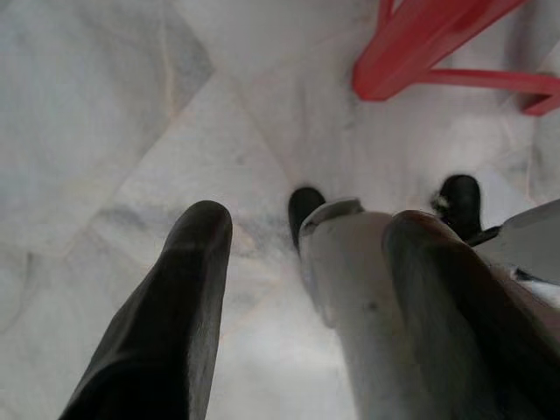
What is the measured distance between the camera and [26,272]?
0.659 metres

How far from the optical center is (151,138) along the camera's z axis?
62.4 cm

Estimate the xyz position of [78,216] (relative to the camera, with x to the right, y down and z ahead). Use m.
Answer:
(-0.369, 0.014, 0.644)

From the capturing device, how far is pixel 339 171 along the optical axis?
0.619 meters

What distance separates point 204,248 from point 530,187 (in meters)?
0.723

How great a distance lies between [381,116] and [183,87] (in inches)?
13.61

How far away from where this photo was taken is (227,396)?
672 mm

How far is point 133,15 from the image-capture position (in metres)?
0.601

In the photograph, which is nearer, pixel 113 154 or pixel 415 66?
pixel 415 66

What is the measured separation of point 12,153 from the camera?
0.636 metres

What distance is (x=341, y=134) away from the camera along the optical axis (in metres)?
0.612

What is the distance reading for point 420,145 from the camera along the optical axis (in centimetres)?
61.4

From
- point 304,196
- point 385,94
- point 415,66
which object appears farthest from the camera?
point 304,196

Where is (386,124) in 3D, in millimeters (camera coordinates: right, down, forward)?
(181, -145, 609)

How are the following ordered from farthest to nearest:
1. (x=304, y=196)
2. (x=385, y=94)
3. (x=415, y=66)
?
(x=304, y=196) > (x=385, y=94) > (x=415, y=66)

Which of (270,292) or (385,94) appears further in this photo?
(270,292)

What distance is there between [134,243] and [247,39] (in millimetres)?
411

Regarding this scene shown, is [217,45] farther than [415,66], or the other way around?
[217,45]

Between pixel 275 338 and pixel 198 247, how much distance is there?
0.626 metres

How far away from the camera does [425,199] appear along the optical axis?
0.626 meters

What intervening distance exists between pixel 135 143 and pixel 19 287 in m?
0.353

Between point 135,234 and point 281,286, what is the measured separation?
282mm

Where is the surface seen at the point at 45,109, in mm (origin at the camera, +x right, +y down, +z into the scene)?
(-417, -176, 626)
